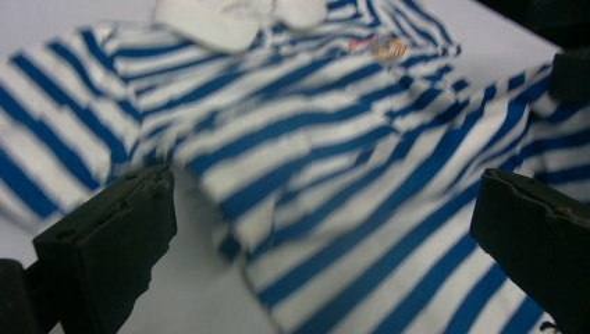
So how far away from us is the surface at 407,166 in this picture? No need to be exact. Answer: That's 174 mm.
Could you figure out which of the surface at 528,187 and the surface at 362,319 is farther away? Answer: The surface at 362,319 is the farther one.
the depth at the surface at 66,199? No need to be exact. Answer: 126 mm, roughly.
Is the surface at 487,112 further away from the camera than the surface at 259,163? Answer: yes
What is the Euclidean distance between the surface at 487,112 and the surface at 528,187? No need to be exact. Answer: Estimated: 146 mm.
Distance from the surface at 362,319 to the surface at 379,198? No need to be exact. Answer: Approximately 61 mm.
What's the camera's distance to the surface at 379,198? No need to be exact. Answer: It's roughly 156 mm from the lens.
Distance, the surface at 407,166 to the surface at 259,163? No need to be exact. Answer: Roughly 90 mm.
